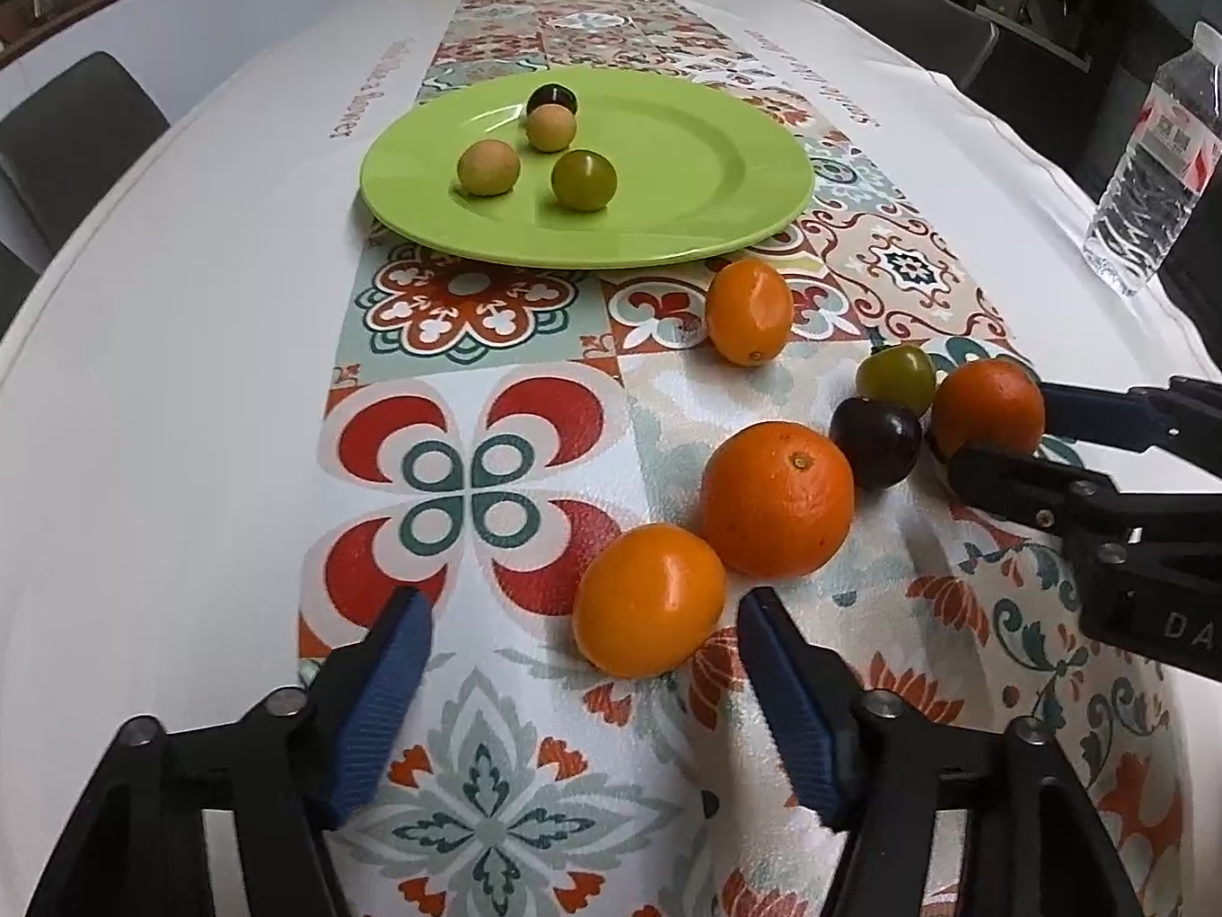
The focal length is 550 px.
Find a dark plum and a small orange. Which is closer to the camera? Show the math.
Dark plum: at (875, 442), depth ≈ 14.1 cm
Small orange: at (649, 602), depth ≈ 11.2 cm
Comparison: 11.2 < 14.1
Closer to the camera: small orange
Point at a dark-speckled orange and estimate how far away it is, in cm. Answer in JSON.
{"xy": [988, 409], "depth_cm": 13.2}
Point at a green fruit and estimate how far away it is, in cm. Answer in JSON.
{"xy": [896, 379], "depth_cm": 15.1}
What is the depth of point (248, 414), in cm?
17.2
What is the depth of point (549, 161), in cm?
25.0
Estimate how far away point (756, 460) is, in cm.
12.3
